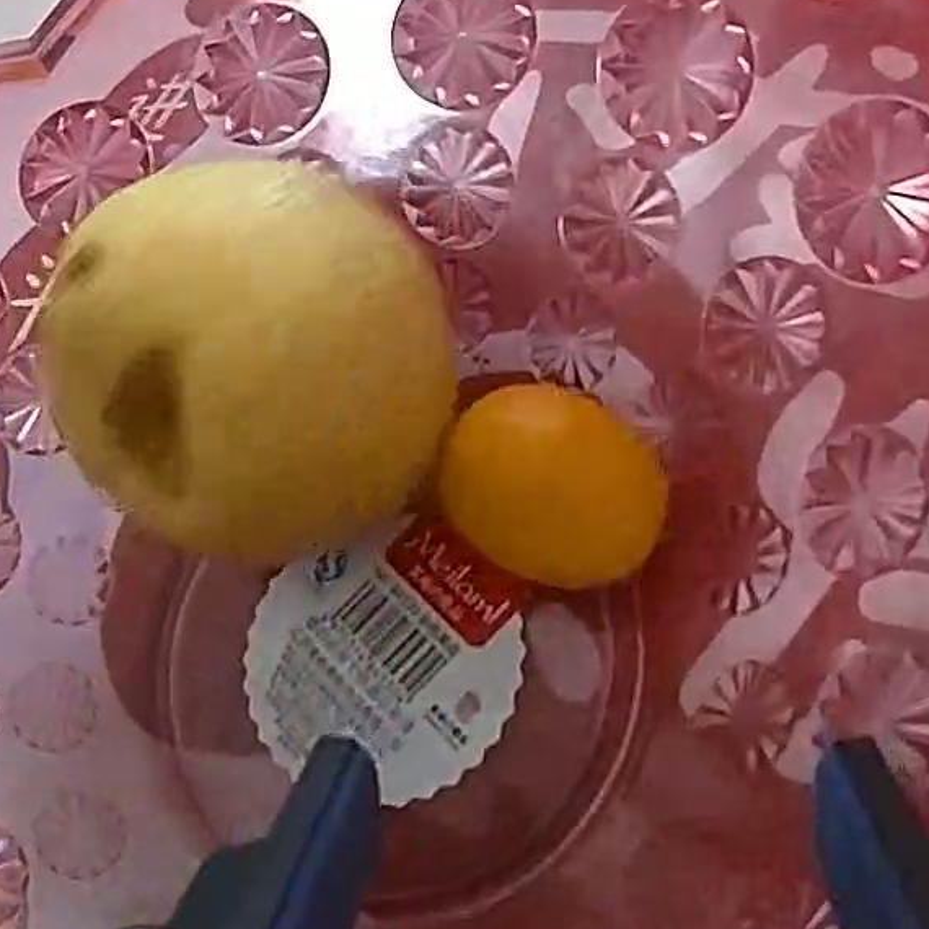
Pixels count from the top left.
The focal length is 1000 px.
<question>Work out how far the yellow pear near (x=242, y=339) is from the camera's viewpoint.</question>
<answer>~135 mm</answer>
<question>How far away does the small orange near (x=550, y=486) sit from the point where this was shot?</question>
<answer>~151 mm</answer>
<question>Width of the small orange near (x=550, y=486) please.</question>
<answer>~36 mm</answer>
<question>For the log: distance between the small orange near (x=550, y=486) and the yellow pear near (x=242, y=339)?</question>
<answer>~51 mm</answer>
